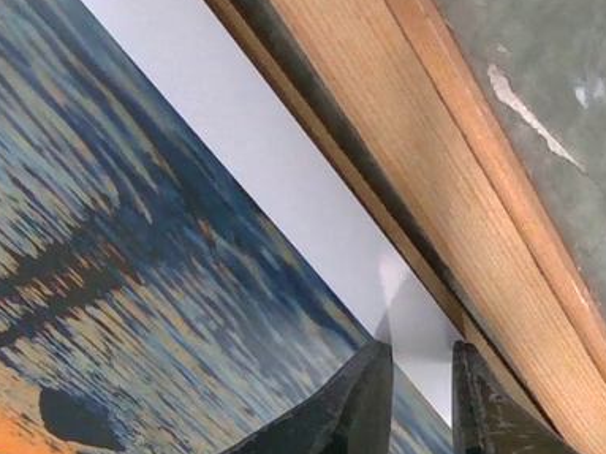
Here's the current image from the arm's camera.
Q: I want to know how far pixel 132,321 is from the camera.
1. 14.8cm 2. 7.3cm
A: 1
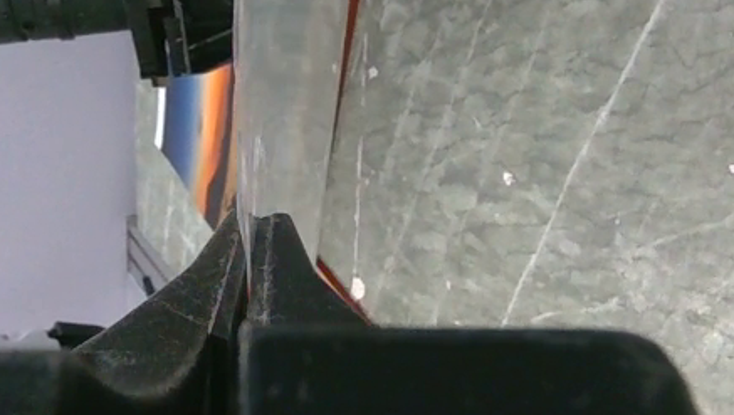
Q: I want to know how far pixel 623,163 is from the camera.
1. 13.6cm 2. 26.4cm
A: 2
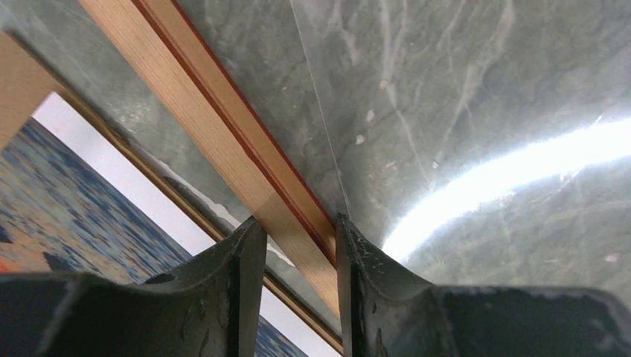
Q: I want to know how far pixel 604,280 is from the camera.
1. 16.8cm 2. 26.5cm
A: 1
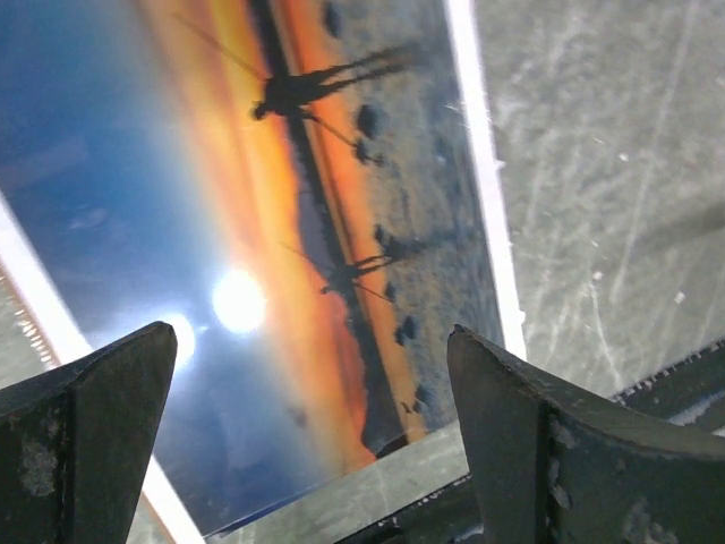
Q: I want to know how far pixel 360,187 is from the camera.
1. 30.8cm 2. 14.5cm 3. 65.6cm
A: 1
